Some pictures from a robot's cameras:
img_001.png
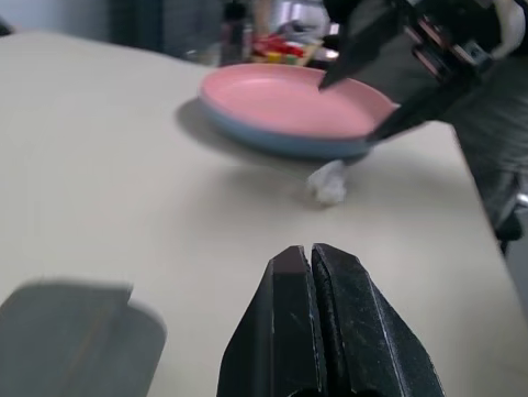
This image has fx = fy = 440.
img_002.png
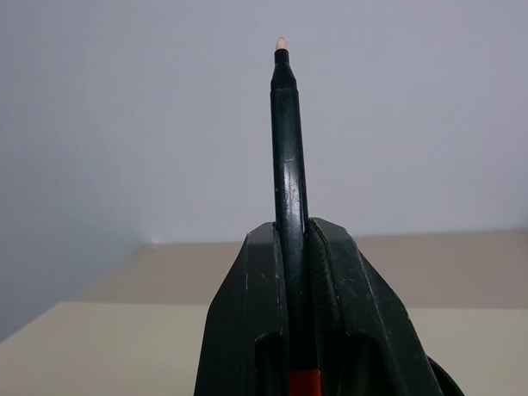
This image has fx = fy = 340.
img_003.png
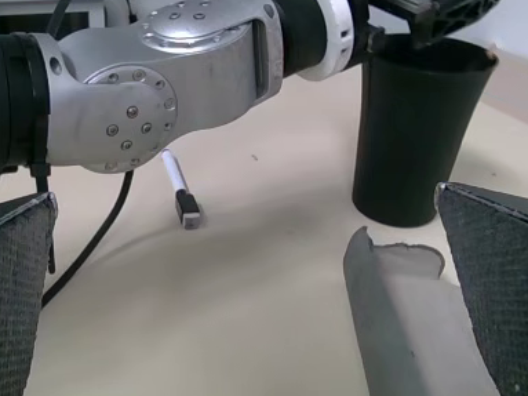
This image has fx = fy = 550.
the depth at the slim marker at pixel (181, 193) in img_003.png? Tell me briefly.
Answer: It's 38.8 centimeters away.
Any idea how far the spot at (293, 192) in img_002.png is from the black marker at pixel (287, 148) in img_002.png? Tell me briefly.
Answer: Around 1.4 centimeters.
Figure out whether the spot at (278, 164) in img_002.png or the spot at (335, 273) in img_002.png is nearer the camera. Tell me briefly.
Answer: The spot at (335, 273) in img_002.png is nearer the lens.
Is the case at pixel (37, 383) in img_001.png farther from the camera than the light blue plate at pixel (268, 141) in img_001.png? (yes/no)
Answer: No.
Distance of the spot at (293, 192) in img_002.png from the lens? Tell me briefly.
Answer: 9.3 centimeters, roughly.
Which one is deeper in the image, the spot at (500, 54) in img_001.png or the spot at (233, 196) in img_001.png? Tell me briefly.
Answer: The spot at (233, 196) in img_001.png sits farther back.
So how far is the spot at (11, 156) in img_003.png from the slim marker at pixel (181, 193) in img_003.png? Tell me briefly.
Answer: Straight line: 18.3 centimeters.
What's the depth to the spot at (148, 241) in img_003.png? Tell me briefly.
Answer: Roughly 34.9 centimeters.
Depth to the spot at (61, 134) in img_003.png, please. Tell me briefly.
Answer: Depth: 21.4 centimeters.
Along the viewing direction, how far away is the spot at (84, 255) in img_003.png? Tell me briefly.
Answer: It's 32.5 centimeters away.
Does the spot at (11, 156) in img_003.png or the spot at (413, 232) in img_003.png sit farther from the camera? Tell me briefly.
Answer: The spot at (413, 232) in img_003.png is farther.
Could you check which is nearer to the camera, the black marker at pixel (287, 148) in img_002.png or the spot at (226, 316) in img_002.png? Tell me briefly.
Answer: That's the spot at (226, 316) in img_002.png.
